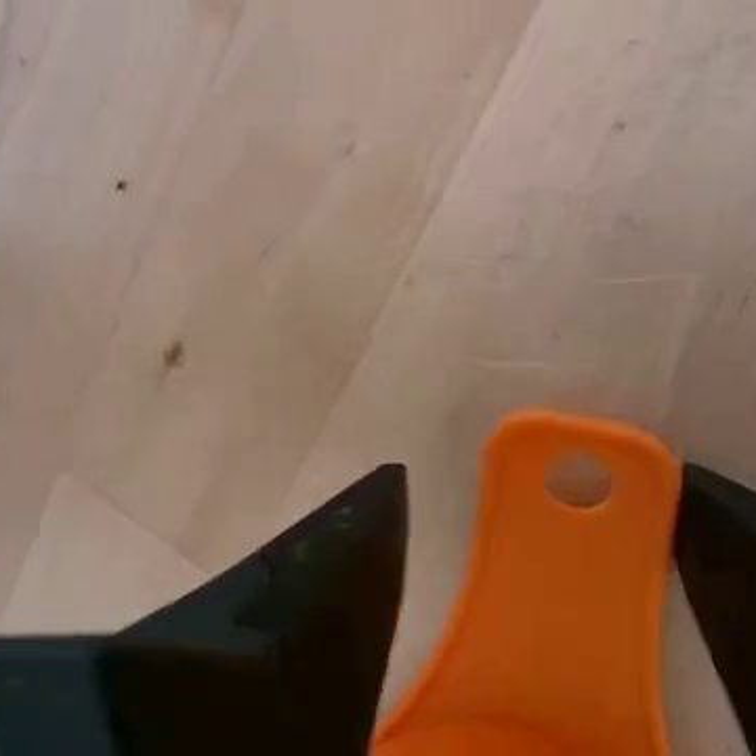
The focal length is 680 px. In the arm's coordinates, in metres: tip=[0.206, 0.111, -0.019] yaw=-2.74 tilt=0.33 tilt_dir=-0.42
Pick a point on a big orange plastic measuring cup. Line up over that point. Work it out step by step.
Big orange plastic measuring cup: at (540, 681)
Where the gripper would land: (545, 502)
Gap right in the picture ≈ 0.001 m
Gap up in the picture ≈ -0.022 m
Picture right, in the arm's axes = (cos(yaw), sin(yaw)) = (cos(-2.74), sin(-2.74)) = (-0.920, -0.391)
Picture up, in the arm's axes = (-sin(yaw), cos(yaw)) = (0.391, -0.920)
Move = gap right * picture right + gap up * picture up = 0.001 * (-0.920, -0.391) + (-0.022) * (0.391, -0.920) = (-0.010, 0.020) m
Target = tip + move = (0.206, 0.111) + (-0.010, 0.020) = (0.196, 0.131) m
Length of the move = sqrt((-0.010)^2 + 0.020^2) = 0.022 m
Already lined up (within 0.02 m)? 0.022 >= 0.02, so no
